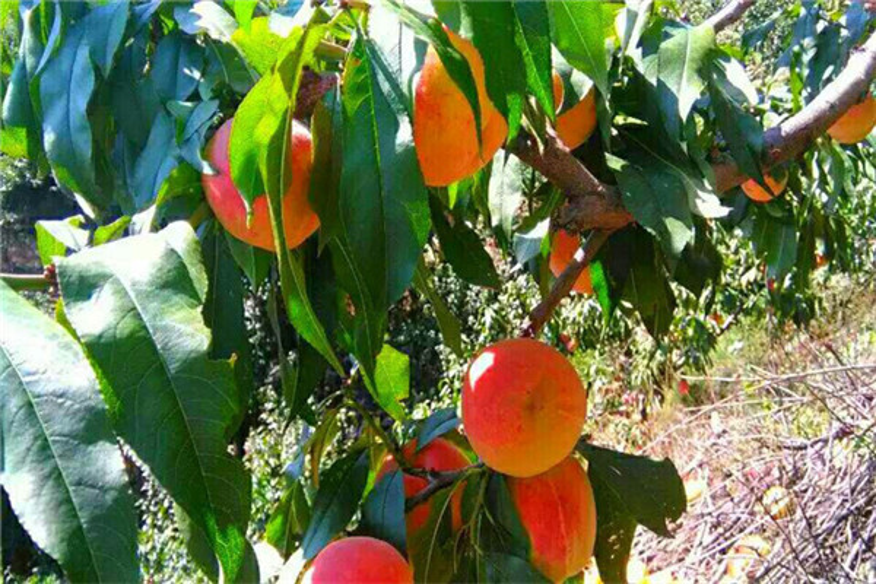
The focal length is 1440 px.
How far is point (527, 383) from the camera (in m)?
0.82
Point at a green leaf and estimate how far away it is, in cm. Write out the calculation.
Pixel: (282, 183)
Edge pixels: (308, 25), (340, 373)
Apparent span = sqrt((340 - 308)^2 + (373 - 25)^2) = 349 px
Actual span ≈ 15.2 cm
Depth = focal length * actual span / apparent span = 1440 * 15.2 / 349 = 62.7 cm
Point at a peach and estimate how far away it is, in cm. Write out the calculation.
Pixel: (453, 120)
Edge pixels: (450, 31), (454, 181)
Apparent span = sqrt((454 - 450)^2 + (181 - 31)^2) = 150 px
Actual span ≈ 7.0 cm
Depth = focal length * actual span / apparent span = 1440 * 7.0 / 150 = 67.2 cm
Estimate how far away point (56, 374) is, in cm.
52.2
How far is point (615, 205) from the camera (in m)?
0.88
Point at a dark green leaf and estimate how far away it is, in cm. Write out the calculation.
Pixel: (380, 178)
Edge pixels: (362, 38), (392, 301)
Apparent span = sqrt((392 - 362)^2 + (301 - 38)^2) = 265 px
Actual span ≈ 11.4 cm
Depth = focal length * actual span / apparent span = 1440 * 11.4 / 265 = 61.9 cm
